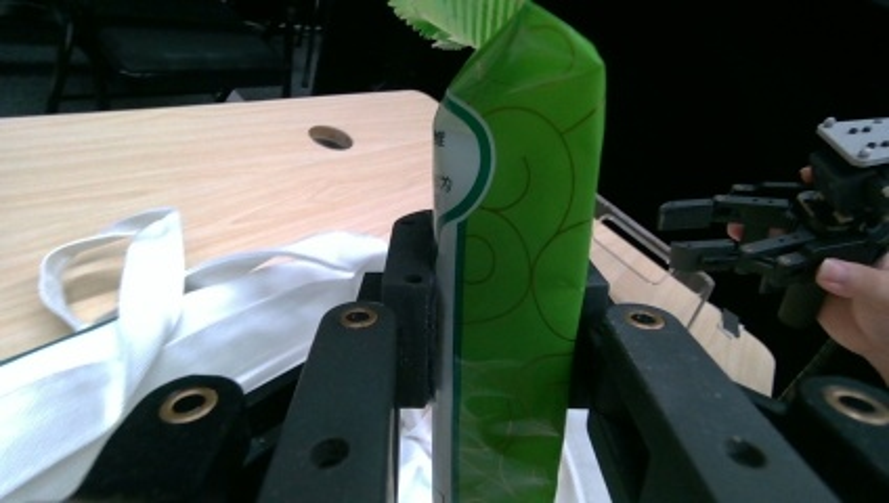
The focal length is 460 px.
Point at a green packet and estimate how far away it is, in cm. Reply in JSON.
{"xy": [521, 116], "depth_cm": 6.8}
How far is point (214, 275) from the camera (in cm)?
21.4
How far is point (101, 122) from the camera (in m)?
0.381
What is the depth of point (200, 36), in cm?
102.0
